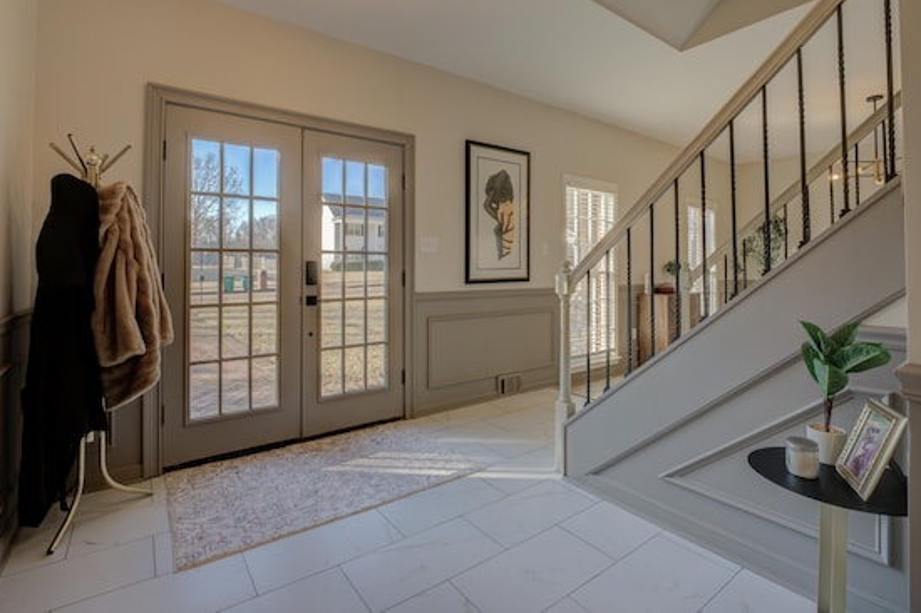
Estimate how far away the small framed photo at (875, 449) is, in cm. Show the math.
Edges: (890, 408), (849, 486)
Physical size ≈ 24.5 cm
Apparent size = √((890 - 849)² + (486 - 408)²) = 88 px
Focal length ≈ 450 px
Distance from the camera = focal length · physical size / apparent size = 450 · 24.5 / 88 = 125.3 cm
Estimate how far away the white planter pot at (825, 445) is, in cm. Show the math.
Edges: (821, 422), (821, 464)
Physical size ≈ 12.8 cm
Apparent size = 464 - 422 = 42 px
Distance from the camera = focal length · physical size / apparent size = 450 · 12.8 / 42 = 137.1 cm
